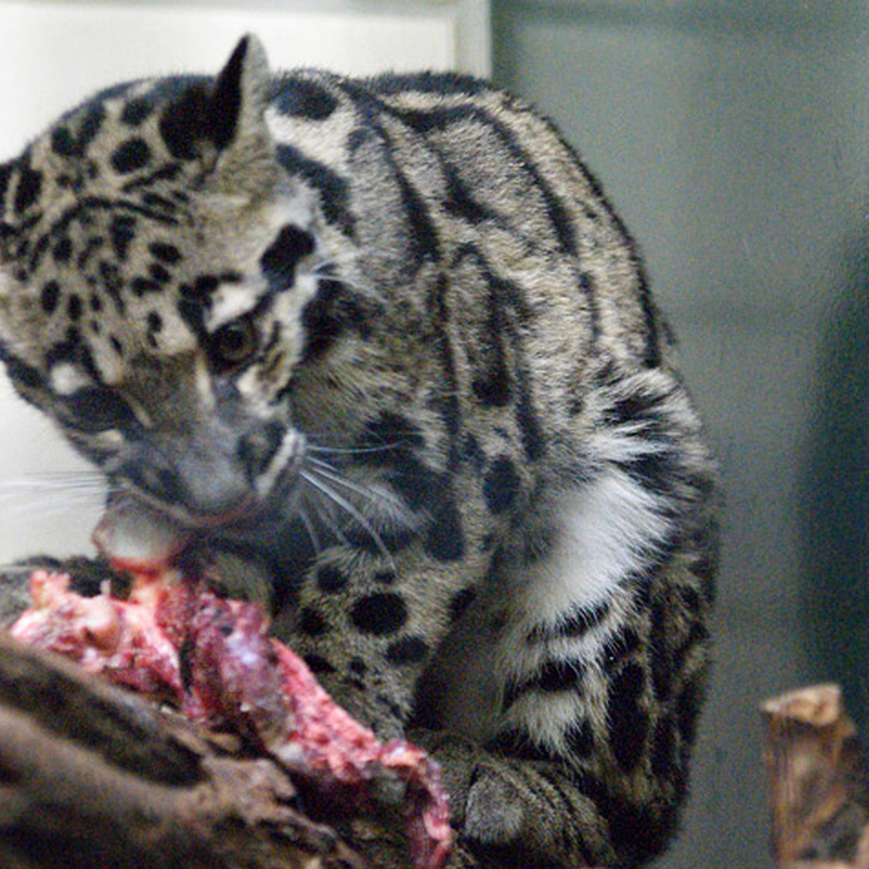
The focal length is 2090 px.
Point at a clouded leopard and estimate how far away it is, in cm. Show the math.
Pixel: (382, 417)
Endpoints: (104, 95), (681, 796)
Size in pixels = sqrt((681 - 104)**2 + (796 - 95)**2) = 908 px
Real size ~ 38.3 cm
Depth = focal length * real size / size in pixels = 2090 * 38.3 / 908 = 88.2 cm
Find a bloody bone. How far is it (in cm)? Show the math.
Pixel: (249, 703)
Endpoints: (37, 572), (450, 846)
Size in pixels = sqrt((450 - 37)**2 + (846 - 572)**2) = 496 px
Real size ~ 16.8 cm
Depth = focal length * real size / size in pixels = 2090 * 16.8 / 496 = 70.8 cm
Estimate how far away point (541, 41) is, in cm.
116.2
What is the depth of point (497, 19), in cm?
117.5
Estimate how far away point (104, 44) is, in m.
1.104
